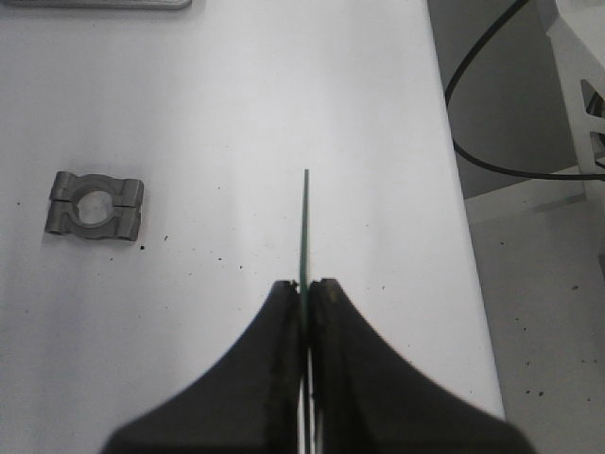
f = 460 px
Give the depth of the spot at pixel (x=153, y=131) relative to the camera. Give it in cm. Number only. 31.8
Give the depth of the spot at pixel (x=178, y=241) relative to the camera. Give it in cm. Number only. 29.4
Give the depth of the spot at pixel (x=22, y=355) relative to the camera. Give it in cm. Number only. 26.5
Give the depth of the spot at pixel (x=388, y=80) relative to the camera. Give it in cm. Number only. 34.8
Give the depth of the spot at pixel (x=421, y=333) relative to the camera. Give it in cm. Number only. 28.7
